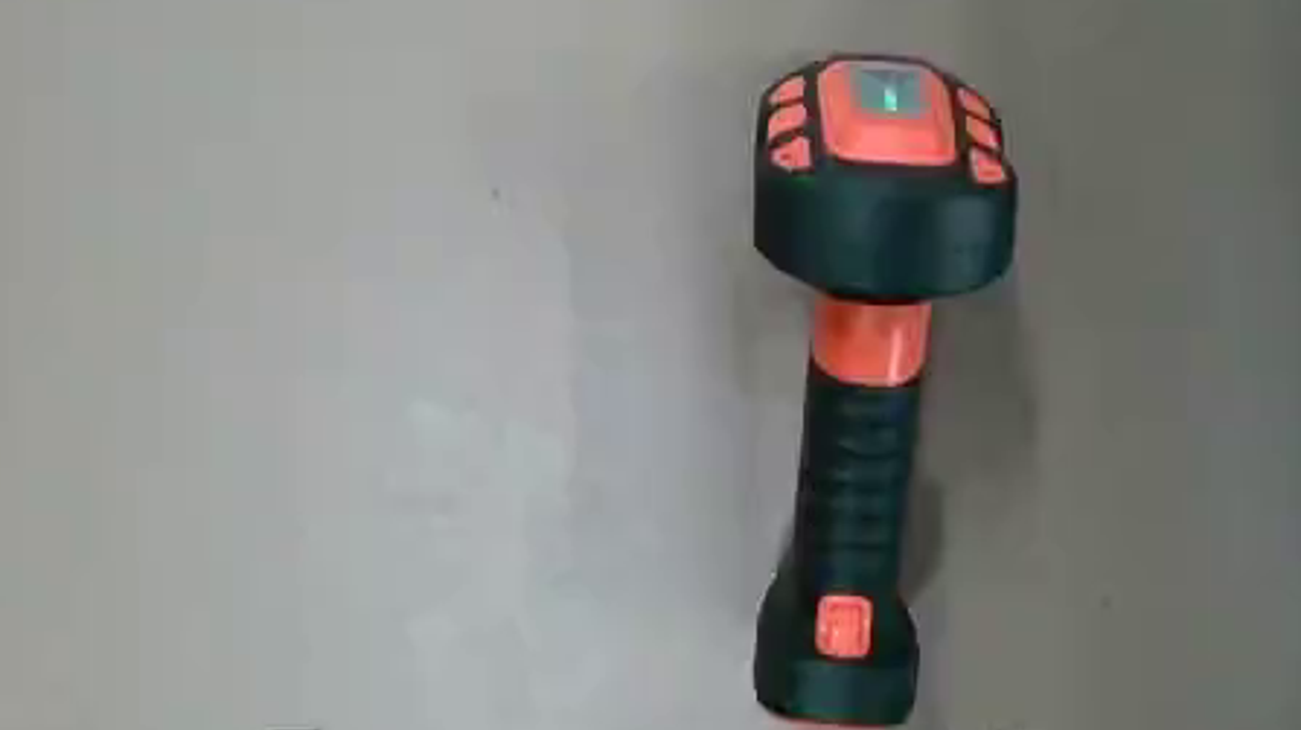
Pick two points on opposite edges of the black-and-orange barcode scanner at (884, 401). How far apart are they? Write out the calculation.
Physical span: about 19.8 cm
Opposite edges: (884, 59), (884, 725)
Span in the image = 725 - 59 = 666 px
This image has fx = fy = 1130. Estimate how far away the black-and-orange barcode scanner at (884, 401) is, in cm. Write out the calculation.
Distance from the camera = focal length * physical span / span in the image = 1130 * 19.8 / 666 = 33.6 cm
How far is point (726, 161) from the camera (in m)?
0.375
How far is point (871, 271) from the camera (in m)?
0.286
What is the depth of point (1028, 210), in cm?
37.4
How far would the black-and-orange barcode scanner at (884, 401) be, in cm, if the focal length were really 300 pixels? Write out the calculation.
Distance from the camera = focal length * physical span / span in the image = 300 * 19.8 / 666 = 8.9 cm
